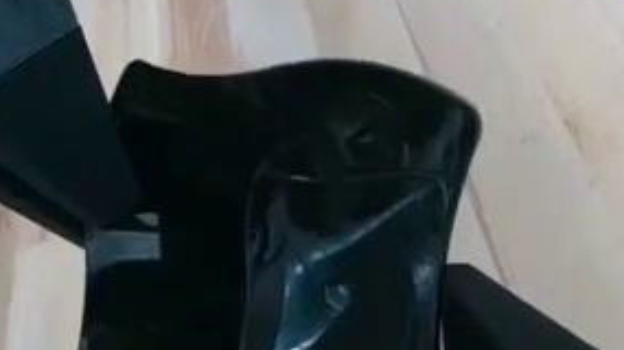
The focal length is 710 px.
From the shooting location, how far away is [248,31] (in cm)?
37.4

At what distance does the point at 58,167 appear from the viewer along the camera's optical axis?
0.137 meters

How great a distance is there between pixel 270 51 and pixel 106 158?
8.84 inches

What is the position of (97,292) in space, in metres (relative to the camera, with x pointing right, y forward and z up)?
(-0.042, 0.144, -0.023)

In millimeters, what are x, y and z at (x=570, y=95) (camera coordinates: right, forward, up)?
(101, 269, 31)

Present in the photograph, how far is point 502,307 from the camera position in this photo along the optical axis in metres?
0.087

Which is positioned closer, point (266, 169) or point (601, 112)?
point (266, 169)

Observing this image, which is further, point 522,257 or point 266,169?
point 522,257

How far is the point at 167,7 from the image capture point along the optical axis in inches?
16.47

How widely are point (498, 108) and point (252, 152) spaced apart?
0.165m

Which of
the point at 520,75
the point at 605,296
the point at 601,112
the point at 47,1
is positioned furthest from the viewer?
the point at 520,75

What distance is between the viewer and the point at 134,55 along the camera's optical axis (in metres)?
0.406

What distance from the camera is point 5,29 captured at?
135 mm

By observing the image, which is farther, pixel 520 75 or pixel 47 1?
pixel 520 75

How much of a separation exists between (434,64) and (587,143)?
0.262 feet

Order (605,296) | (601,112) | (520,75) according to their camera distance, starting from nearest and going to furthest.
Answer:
(605,296) < (601,112) < (520,75)

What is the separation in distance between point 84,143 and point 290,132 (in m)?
0.040

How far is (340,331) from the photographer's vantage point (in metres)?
0.080

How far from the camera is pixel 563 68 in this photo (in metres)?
0.277

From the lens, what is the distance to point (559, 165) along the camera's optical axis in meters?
0.256

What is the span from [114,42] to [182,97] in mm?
292

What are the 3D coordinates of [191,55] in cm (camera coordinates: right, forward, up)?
(-6.3, 38.4, 6.3)

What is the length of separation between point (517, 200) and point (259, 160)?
144 millimetres
